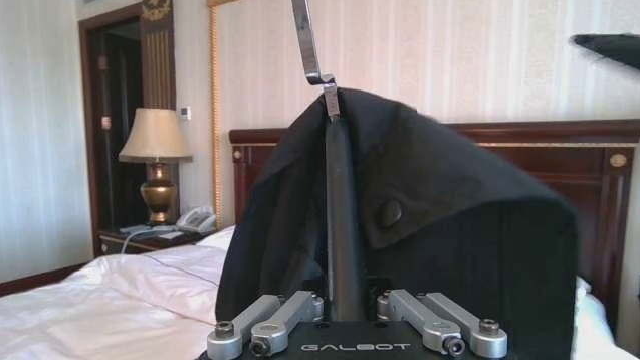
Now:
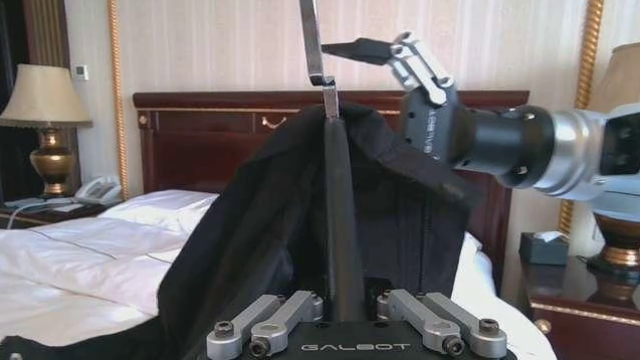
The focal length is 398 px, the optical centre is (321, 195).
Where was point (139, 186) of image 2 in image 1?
[231, 216]
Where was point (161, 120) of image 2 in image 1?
[253, 154]
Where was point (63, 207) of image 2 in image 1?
[167, 235]
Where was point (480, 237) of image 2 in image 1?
[588, 278]
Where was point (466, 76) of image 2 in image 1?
[567, 107]
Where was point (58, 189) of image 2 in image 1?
[161, 218]
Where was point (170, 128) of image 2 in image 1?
[261, 162]
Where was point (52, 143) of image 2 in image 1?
[159, 176]
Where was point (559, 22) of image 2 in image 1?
out of view
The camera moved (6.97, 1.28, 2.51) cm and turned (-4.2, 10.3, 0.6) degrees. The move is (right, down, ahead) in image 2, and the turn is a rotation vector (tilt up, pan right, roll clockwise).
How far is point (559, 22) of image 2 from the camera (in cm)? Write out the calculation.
In image 1: out of view, so can't triangulate
Depth ≈ 148.5 cm
